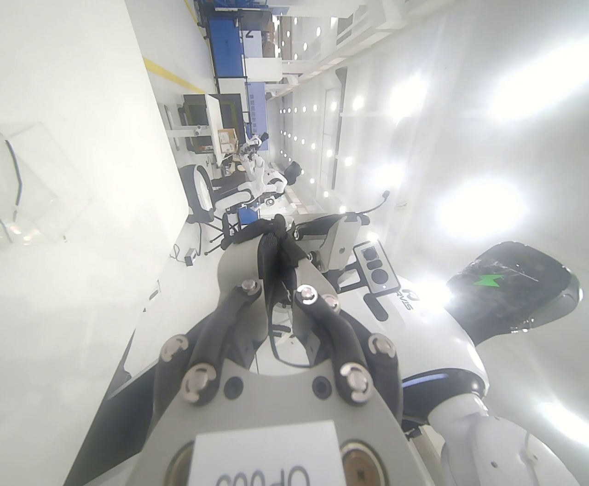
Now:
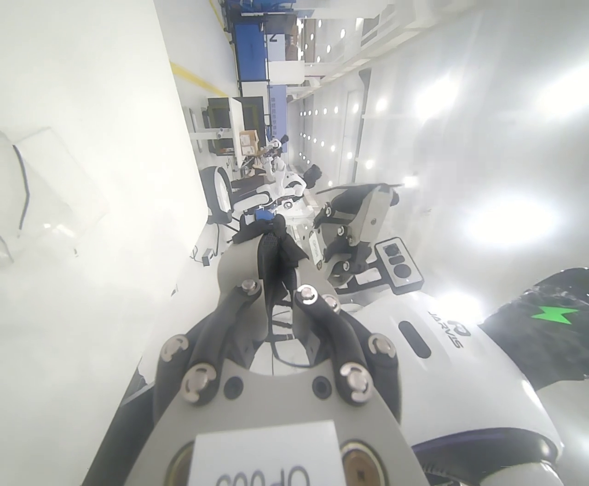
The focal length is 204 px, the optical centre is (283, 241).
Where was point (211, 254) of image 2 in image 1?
[194, 254]
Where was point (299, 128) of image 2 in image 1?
[279, 125]
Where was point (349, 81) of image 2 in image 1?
[326, 79]
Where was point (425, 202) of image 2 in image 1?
[401, 196]
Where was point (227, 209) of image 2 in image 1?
[209, 207]
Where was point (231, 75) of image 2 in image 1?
[207, 71]
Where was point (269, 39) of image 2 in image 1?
[245, 35]
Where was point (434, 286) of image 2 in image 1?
[409, 272]
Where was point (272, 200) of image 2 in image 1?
[254, 198]
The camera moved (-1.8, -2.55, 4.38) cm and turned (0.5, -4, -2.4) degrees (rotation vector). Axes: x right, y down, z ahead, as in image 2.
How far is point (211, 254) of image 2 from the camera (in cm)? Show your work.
Match in image 1: (194, 254)
Lens distortion: small
Corrected for the turn = (194, 254) rotated by (-0.5, 4, 2.4) degrees = (210, 252)
Parallax in y = 252 − 254 = -2 px, too small to triangulate
Estimated depth ≈ 284.7 cm
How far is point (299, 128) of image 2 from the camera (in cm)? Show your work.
Match in image 1: (279, 125)
Lens distortion: small
Corrected for the turn = (279, 125) rotated by (-0.5, 4, 2.4) degrees = (298, 127)
Parallax in x = 298 − 299 = -1 px, too small to triangulate
Estimated depth ≈ 649.7 cm
